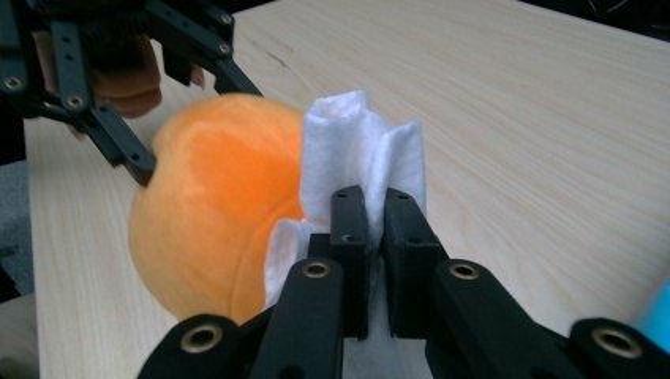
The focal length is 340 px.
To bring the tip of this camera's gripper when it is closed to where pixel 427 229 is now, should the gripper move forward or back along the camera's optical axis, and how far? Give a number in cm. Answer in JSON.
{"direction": "back", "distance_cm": 3.2}

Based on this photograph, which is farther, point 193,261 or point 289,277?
point 193,261

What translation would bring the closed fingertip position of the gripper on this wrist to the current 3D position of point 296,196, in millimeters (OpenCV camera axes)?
(-22, -6, 4)

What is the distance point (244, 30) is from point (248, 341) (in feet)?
1.596

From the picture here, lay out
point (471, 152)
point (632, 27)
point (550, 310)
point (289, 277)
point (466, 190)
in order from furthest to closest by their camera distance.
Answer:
point (632, 27) > point (471, 152) > point (466, 190) > point (550, 310) > point (289, 277)

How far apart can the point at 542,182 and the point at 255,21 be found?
428mm

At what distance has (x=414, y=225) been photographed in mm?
82

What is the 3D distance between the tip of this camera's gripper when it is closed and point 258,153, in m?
0.042

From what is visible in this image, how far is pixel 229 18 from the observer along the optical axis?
0.195 metres

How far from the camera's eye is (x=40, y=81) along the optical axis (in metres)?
0.149

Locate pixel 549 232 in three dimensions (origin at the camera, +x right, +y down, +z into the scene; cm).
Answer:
(13.5, 2.7, 21.4)

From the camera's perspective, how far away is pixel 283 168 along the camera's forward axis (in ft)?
0.390

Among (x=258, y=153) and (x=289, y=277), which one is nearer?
(x=289, y=277)

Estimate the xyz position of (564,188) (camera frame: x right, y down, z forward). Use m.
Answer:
(0.161, -0.001, 0.238)

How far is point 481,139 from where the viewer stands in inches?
11.00

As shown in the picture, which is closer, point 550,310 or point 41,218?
point 550,310

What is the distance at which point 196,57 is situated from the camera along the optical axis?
0.623 ft

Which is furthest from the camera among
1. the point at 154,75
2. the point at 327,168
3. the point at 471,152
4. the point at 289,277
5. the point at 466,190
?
the point at 471,152

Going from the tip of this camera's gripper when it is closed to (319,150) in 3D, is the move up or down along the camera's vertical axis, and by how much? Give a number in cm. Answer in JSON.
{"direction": "up", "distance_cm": 2.0}

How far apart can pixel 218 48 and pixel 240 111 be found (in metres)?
0.071

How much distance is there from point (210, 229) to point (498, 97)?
11.85 inches

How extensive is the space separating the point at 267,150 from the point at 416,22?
0.402 meters

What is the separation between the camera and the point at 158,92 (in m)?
0.233

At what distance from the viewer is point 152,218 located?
0.136 metres

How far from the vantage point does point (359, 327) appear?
0.078 meters

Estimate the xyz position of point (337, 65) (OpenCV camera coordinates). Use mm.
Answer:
(4, -139, 380)

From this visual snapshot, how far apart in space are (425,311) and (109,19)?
0.662 feet
